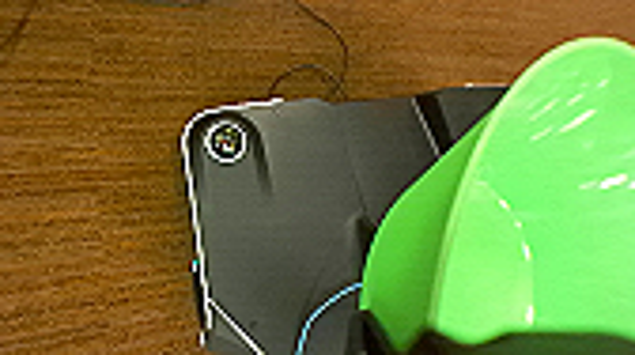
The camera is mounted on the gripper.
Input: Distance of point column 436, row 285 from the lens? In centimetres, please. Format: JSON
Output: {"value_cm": 10.3}
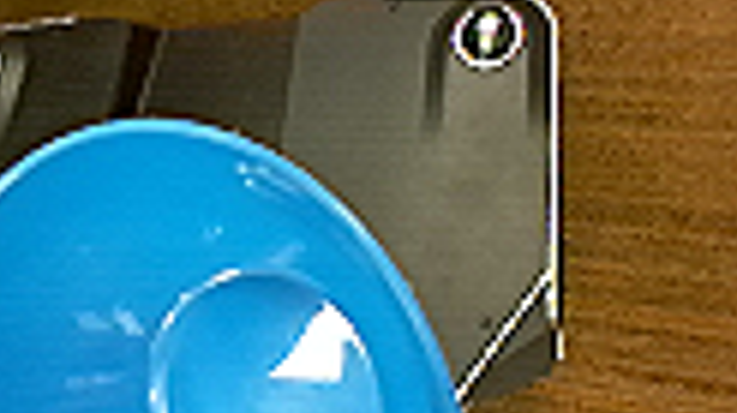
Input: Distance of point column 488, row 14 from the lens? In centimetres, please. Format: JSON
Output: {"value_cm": 45.3}
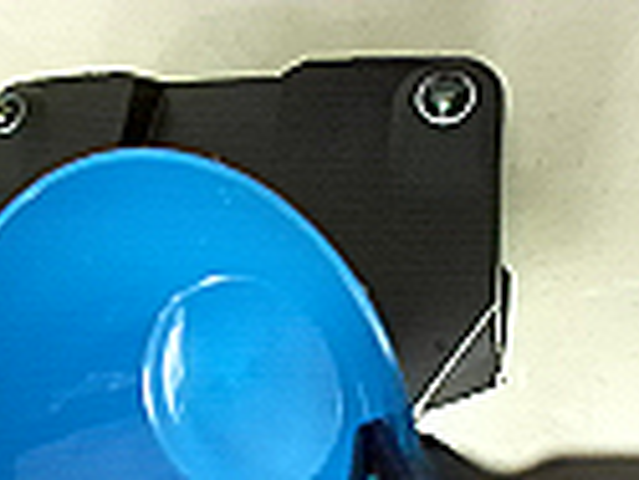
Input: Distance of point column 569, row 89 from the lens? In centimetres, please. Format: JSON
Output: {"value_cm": 68.1}
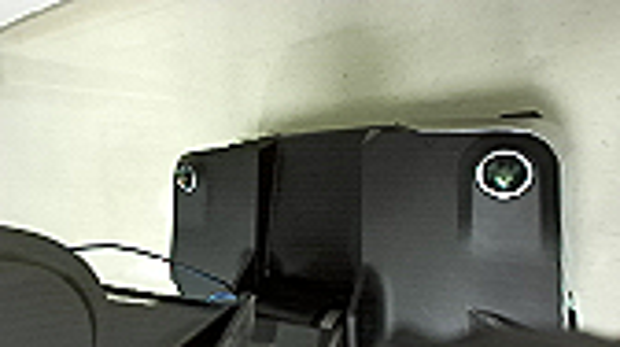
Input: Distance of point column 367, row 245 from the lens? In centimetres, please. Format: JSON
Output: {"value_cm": 45.2}
